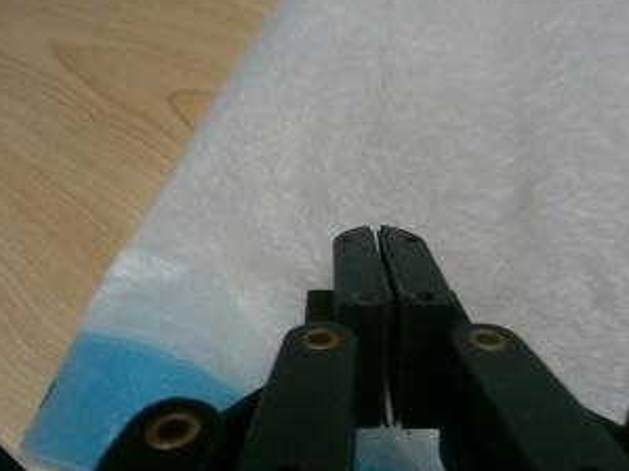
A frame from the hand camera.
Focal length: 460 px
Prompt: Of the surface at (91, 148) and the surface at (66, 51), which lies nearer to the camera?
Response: the surface at (91, 148)

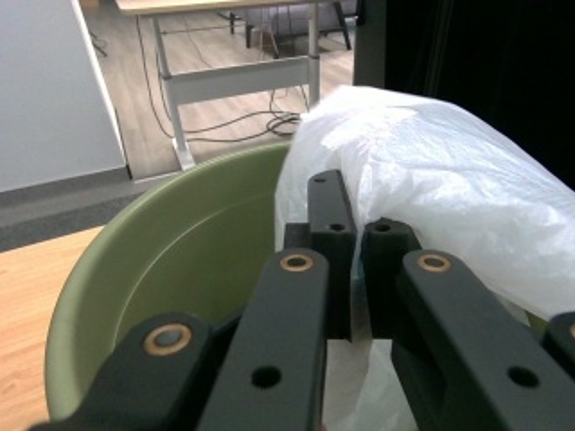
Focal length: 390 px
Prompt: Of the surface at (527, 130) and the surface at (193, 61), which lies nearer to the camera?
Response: the surface at (527, 130)

